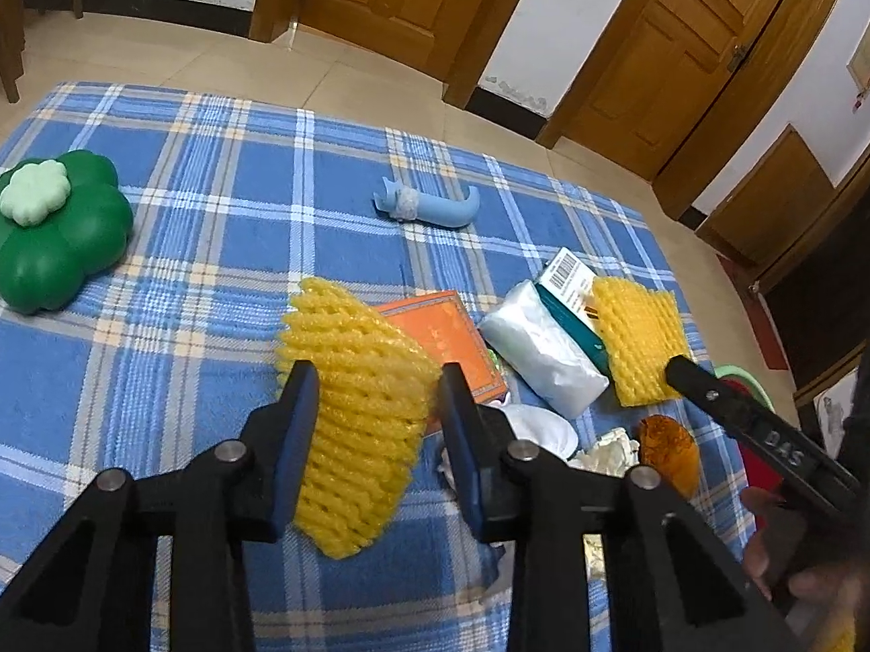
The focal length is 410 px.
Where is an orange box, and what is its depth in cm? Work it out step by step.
Position in the image: (447, 347)
Edge pixels: (411, 297), (507, 384)
Apparent span = sqrt((507 - 411)^2 + (384 - 297)^2) = 130 px
Physical span: about 4.6 cm
Depth = focal length * physical span / apparent span = 410 * 4.6 / 130 = 14.5 cm
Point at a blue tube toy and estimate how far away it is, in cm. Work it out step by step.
Position in the image: (427, 205)
Edge pixels: (372, 198), (477, 208)
Apparent span = sqrt((477 - 372)^2 + (208 - 198)^2) = 105 px
Physical span: about 6.6 cm
Depth = focal length * physical span / apparent span = 410 * 6.6 / 105 = 25.8 cm
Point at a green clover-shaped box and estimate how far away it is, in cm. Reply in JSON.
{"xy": [46, 232], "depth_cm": 13.5}
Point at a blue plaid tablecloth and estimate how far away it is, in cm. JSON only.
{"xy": [85, 427], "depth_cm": 12.1}
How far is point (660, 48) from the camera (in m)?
1.40
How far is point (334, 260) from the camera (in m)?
0.21
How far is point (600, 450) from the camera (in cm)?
14.0
